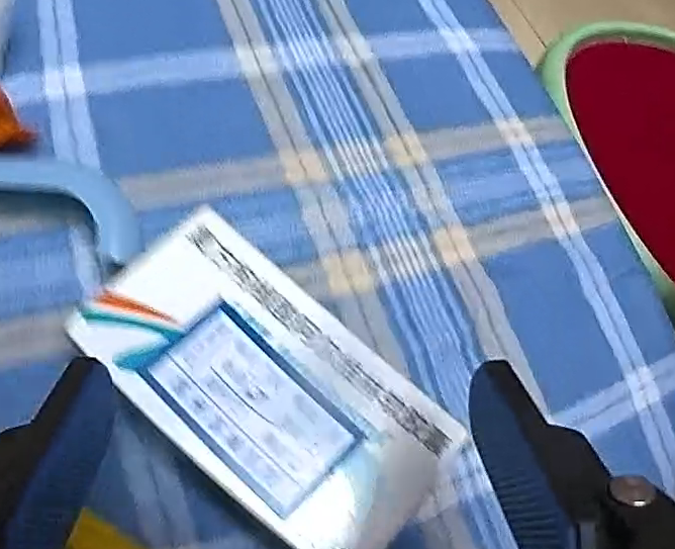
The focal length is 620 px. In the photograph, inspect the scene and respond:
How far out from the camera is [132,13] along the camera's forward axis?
19.9 centimetres

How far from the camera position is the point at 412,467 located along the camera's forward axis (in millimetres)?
134

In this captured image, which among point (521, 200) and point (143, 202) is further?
point (521, 200)

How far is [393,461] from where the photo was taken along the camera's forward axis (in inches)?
5.19

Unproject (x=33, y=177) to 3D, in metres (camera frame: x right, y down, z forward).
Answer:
(-0.078, -0.024, 0.146)

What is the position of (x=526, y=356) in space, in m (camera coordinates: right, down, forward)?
(0.057, 0.025, 0.181)

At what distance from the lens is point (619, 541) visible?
0.069 metres

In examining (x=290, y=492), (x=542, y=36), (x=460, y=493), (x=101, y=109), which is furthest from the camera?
(x=542, y=36)

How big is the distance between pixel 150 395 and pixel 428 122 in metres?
0.134

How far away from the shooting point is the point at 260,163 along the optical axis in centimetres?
18.6

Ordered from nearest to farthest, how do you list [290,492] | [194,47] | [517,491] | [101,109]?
[517,491] → [290,492] → [101,109] → [194,47]

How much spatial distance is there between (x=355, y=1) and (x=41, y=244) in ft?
0.500

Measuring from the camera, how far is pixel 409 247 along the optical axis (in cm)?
18.7

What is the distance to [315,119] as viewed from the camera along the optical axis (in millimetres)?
198

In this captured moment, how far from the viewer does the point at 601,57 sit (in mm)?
338

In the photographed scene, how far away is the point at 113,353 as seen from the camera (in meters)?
0.134

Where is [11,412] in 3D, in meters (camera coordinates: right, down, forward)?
(-0.079, 0.036, 0.136)

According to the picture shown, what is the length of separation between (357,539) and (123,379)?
0.062 meters

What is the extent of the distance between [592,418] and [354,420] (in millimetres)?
89

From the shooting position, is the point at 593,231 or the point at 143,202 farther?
the point at 593,231

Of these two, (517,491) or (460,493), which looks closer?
(517,491)

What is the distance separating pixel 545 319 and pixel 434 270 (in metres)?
0.040

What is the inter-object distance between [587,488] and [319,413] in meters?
0.066
